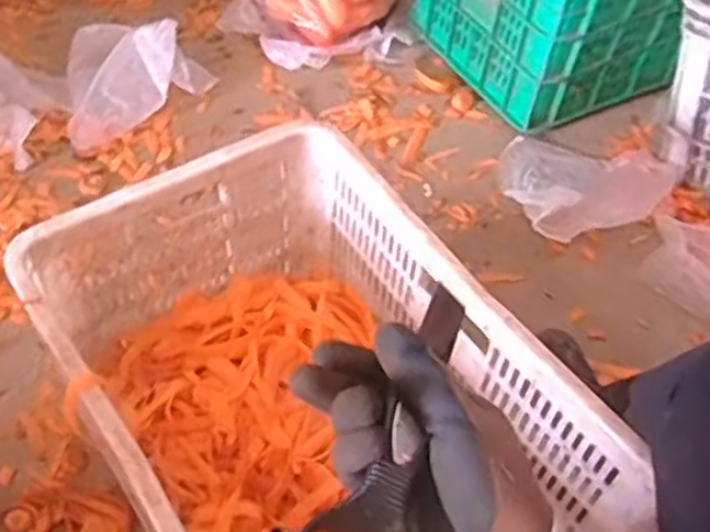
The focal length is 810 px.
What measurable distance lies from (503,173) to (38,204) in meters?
0.663

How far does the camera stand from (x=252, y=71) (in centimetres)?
133.8

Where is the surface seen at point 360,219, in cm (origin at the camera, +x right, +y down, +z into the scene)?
(0.4, -4.6, 86.4)

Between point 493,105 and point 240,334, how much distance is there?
61.7cm

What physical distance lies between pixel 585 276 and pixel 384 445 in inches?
31.98

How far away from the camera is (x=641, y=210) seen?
1.161 meters

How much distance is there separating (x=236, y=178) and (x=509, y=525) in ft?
1.889

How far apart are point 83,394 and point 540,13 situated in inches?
31.96

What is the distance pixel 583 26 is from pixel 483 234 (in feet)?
0.983

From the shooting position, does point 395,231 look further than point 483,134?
No

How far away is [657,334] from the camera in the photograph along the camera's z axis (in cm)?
107.1

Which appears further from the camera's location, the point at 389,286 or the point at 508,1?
the point at 508,1

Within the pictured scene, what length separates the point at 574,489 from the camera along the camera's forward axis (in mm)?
725

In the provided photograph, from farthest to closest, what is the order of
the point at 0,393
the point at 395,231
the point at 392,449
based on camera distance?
the point at 0,393, the point at 395,231, the point at 392,449

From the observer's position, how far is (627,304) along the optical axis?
1.094 metres

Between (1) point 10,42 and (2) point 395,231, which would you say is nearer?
(2) point 395,231

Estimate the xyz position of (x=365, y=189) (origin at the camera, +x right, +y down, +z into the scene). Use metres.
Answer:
(0.009, -0.074, 0.828)

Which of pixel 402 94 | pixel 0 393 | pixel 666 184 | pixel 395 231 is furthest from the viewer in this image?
pixel 402 94

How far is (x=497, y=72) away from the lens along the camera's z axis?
1274 millimetres

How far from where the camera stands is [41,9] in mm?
1410

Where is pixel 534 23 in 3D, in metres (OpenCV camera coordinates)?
(0.239, -0.322, 1.160)

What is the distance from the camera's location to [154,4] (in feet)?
4.725

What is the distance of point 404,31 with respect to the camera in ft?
4.664
